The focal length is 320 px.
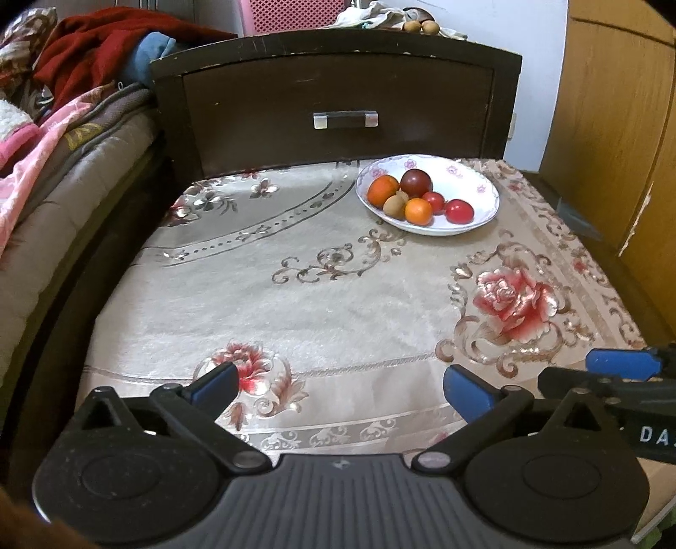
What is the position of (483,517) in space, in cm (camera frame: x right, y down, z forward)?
(2.5, 3.9, 4.0)

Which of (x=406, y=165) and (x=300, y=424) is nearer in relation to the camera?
(x=300, y=424)

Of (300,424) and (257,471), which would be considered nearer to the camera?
(257,471)

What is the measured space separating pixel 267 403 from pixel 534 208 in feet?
1.423

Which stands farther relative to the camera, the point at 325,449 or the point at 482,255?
the point at 482,255

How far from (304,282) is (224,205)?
19.5 cm

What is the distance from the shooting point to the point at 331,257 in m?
0.337

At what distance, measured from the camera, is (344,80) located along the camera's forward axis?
1.189ft

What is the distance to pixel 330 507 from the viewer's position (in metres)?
0.046

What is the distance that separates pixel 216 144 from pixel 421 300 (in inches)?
14.50

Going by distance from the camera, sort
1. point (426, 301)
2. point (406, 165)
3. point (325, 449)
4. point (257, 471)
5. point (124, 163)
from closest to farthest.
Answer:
1. point (257, 471)
2. point (325, 449)
3. point (426, 301)
4. point (124, 163)
5. point (406, 165)

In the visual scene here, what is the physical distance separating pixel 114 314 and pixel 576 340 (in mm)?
465

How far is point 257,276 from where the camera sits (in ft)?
1.046

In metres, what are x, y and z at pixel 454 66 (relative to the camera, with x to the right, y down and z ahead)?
(0.165, -0.328, 0.345)

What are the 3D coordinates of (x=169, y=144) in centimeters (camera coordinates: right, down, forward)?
(-26.2, -22.8, 39.3)

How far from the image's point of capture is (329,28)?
0.991 feet

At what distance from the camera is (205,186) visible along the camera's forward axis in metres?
0.438

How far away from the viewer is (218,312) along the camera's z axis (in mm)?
286

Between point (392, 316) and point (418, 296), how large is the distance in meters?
0.037

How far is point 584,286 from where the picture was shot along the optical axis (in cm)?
28.6

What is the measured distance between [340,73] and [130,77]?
0.325 meters

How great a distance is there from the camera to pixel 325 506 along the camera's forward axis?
0.046 meters

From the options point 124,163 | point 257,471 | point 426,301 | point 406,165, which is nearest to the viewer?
point 257,471
